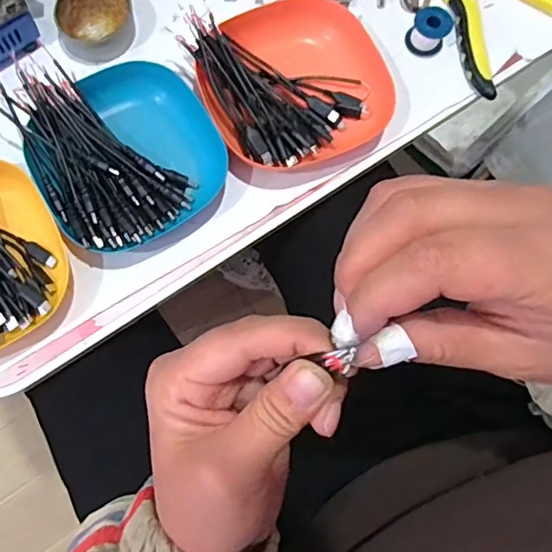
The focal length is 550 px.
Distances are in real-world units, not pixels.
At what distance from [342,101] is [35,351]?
30.6cm

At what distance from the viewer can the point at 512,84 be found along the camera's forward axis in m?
1.012

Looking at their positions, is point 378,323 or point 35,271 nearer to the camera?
point 378,323

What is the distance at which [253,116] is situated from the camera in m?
0.420

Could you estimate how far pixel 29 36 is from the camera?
0.413 m

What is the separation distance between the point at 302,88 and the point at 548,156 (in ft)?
1.054

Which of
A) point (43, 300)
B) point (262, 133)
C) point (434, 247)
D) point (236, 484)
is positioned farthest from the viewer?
point (262, 133)

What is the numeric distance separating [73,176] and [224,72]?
0.141m

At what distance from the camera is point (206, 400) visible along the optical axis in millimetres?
225

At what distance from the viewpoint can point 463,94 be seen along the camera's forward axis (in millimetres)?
466

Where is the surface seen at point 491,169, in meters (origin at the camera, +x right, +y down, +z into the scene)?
(0.252, -0.131, 0.704)

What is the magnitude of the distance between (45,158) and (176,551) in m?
0.281

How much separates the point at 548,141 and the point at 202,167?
39.1cm

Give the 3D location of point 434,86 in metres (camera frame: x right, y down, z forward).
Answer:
(0.126, -0.156, 0.468)

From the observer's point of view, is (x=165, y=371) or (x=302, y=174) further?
(x=302, y=174)

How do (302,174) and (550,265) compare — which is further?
(302,174)

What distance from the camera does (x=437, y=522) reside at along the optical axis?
0.278 metres

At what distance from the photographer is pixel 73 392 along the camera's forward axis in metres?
0.446

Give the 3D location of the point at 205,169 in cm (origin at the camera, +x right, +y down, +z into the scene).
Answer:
(-5.6, -8.3, 41.9)

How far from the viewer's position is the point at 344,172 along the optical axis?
1.449 ft

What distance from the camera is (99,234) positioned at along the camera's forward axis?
384 mm

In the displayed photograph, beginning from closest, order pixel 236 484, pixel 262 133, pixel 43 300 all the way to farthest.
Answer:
1. pixel 236 484
2. pixel 43 300
3. pixel 262 133

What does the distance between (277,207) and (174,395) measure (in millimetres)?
232
